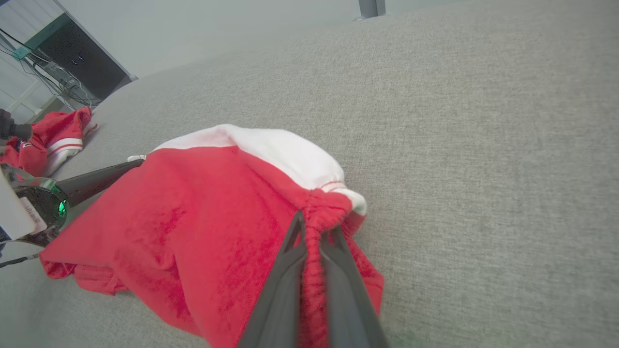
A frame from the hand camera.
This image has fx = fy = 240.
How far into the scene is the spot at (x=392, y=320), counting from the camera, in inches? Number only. 4.4
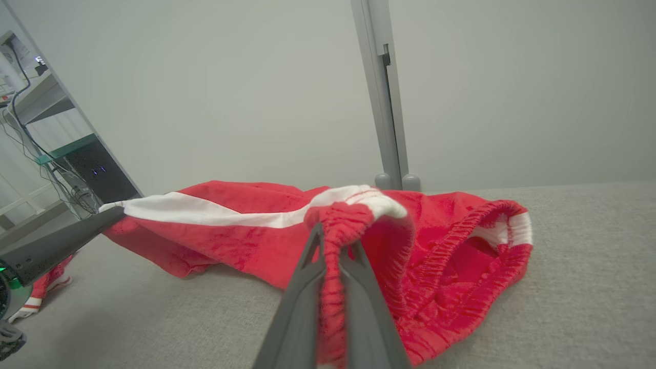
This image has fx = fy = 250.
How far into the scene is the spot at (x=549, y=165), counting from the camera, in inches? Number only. 17.8
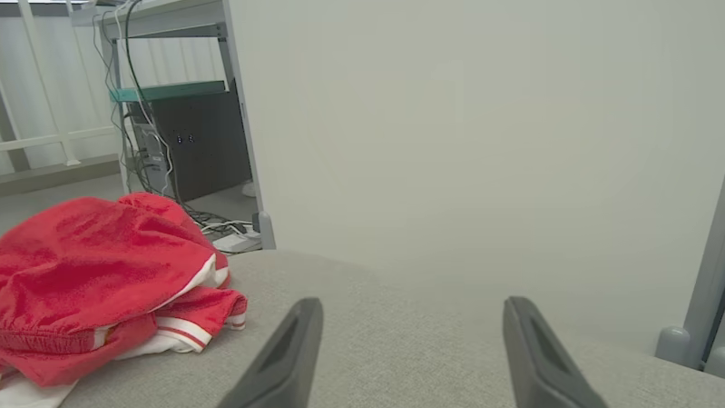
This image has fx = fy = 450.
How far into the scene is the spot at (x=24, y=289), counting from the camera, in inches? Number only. 14.1
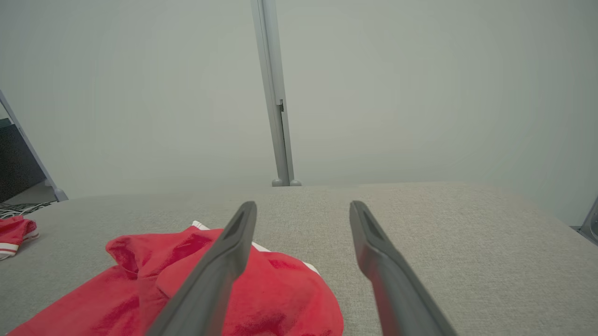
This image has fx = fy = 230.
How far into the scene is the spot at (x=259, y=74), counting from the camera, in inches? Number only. 25.7
